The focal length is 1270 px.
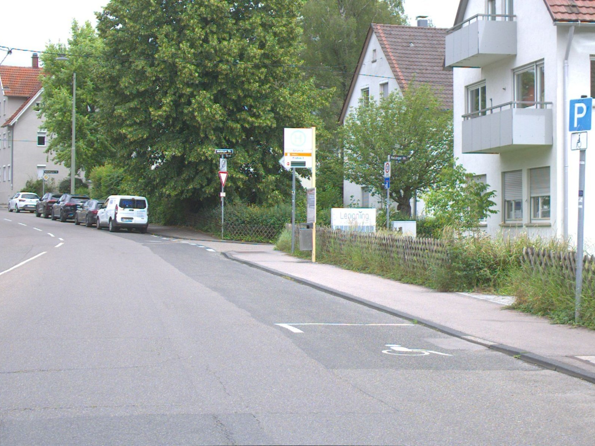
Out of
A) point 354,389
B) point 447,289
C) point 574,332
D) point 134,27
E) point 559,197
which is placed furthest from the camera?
point 134,27

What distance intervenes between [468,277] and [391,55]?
1929 inches

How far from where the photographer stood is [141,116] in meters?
61.4

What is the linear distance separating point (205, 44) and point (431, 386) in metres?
50.7

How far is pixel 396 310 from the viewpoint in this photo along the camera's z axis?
19.1 meters

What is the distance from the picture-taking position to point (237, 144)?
60.5 metres

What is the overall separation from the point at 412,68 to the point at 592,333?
175ft

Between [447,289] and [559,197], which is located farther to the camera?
[559,197]

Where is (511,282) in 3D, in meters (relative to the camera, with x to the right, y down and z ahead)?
(3.59, 0.99, 21.38)

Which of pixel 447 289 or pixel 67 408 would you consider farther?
pixel 447 289

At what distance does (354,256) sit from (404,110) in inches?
1177

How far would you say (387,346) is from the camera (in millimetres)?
14267

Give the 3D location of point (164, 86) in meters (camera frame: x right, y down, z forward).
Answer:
(-6.38, -6.49, 60.96)

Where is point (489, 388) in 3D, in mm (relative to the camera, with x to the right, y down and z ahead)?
(1662, 1423, 11053)

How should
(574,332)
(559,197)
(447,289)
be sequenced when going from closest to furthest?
(574,332) → (447,289) → (559,197)

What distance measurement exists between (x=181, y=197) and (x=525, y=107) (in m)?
28.9

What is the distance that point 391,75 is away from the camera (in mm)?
69841

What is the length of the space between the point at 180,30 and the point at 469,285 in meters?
41.2

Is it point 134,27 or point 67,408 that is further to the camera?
point 134,27

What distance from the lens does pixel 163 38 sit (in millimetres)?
62059

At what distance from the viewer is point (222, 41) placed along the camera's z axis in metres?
60.0

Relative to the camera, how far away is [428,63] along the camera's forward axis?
68410 millimetres

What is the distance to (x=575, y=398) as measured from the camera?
1069cm
